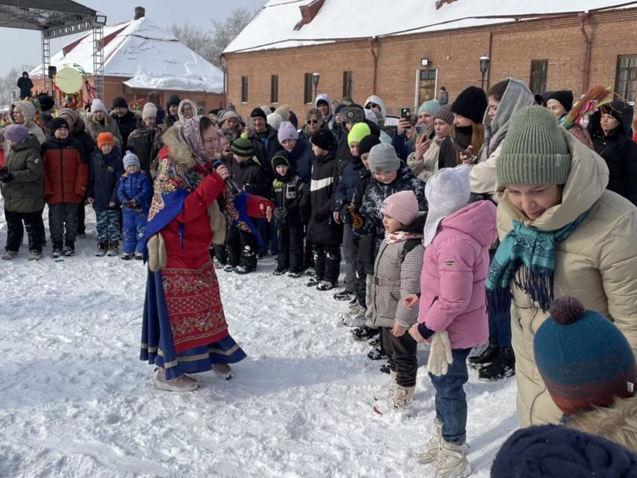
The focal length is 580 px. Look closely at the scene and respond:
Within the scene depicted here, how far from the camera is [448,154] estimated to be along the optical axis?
17.0 ft

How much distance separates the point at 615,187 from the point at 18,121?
8.10 metres

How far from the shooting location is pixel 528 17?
22.2 meters

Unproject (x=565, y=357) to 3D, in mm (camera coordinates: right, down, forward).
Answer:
(622, 296, 1476)

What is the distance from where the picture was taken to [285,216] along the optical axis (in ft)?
23.1

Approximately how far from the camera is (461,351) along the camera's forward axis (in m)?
3.23

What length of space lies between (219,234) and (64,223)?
4795 mm

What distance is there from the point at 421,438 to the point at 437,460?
40cm

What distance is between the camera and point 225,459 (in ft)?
11.1

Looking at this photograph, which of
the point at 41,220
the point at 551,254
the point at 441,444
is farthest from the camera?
the point at 41,220

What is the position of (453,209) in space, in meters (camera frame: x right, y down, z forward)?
(0.74, -0.16, 3.18)

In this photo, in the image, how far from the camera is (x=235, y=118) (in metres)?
8.11

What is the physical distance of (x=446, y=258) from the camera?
3.09 meters

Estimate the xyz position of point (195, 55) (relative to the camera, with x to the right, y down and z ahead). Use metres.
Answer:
(-9.62, -14.32, 44.89)

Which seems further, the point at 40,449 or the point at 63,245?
the point at 63,245

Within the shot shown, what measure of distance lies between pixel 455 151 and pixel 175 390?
118 inches

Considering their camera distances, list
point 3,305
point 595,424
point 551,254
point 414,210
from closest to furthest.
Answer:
point 595,424 → point 551,254 → point 414,210 → point 3,305

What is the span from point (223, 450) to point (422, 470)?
45.3 inches

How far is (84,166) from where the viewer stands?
8.02 metres

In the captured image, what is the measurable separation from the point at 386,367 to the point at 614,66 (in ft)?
66.3

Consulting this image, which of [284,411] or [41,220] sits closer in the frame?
[284,411]

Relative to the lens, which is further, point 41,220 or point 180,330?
point 41,220

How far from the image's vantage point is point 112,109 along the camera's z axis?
32.4ft
